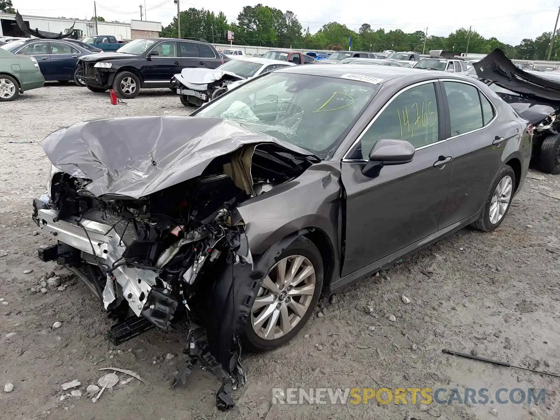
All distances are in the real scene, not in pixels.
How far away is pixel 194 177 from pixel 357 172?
1170 millimetres

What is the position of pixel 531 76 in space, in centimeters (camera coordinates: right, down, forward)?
(427, -228, 723)

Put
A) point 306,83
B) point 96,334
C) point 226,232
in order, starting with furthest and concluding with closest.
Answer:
point 306,83 > point 96,334 > point 226,232

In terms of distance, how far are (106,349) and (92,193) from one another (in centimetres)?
107

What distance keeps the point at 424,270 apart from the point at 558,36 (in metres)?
81.9

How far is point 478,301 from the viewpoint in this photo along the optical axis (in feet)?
11.9

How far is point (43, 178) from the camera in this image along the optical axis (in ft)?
18.9

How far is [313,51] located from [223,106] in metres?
39.2

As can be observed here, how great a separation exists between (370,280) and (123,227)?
2.20m

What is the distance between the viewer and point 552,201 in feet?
20.4

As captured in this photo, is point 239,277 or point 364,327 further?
point 364,327

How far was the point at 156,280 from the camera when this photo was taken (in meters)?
2.30

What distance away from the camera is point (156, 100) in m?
13.1

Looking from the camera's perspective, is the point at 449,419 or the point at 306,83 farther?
the point at 306,83

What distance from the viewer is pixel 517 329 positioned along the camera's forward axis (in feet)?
10.8

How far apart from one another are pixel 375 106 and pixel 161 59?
38.6 ft

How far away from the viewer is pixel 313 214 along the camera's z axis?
107 inches

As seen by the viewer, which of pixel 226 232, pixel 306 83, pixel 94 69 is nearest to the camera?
pixel 226 232

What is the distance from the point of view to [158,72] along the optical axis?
13.3 meters

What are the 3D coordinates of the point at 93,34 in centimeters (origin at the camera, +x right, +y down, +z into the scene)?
(-2139, -2010, 4878)

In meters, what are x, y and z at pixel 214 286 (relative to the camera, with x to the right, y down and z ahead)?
(-0.38, 0.44, 2.46)

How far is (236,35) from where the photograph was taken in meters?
71.9

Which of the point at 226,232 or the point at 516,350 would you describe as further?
the point at 516,350
